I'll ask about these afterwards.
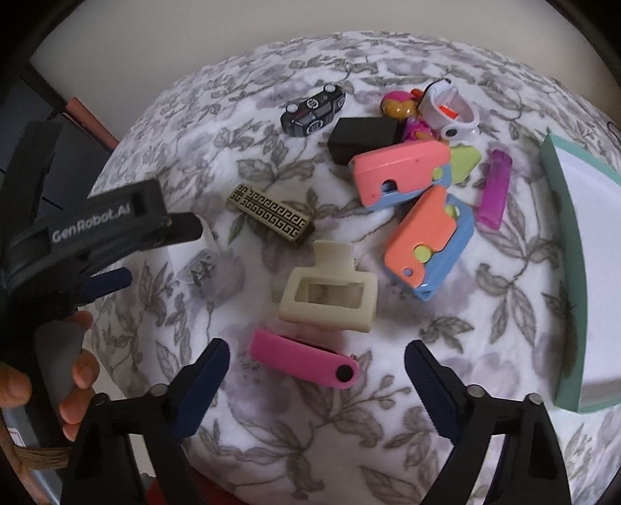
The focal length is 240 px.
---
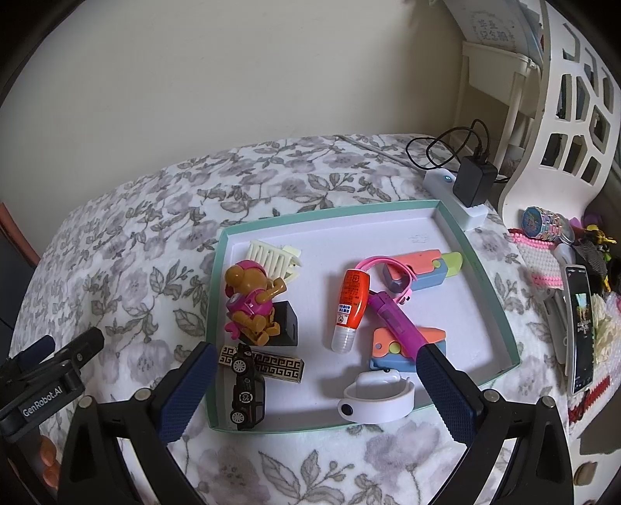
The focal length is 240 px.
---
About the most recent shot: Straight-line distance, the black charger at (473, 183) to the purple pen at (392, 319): 21 cm.
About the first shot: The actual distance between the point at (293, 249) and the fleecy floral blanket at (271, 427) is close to 13 cm.
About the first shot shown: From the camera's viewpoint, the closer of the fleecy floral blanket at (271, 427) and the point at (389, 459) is the point at (389, 459).
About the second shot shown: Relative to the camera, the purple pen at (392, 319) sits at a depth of 19 cm.
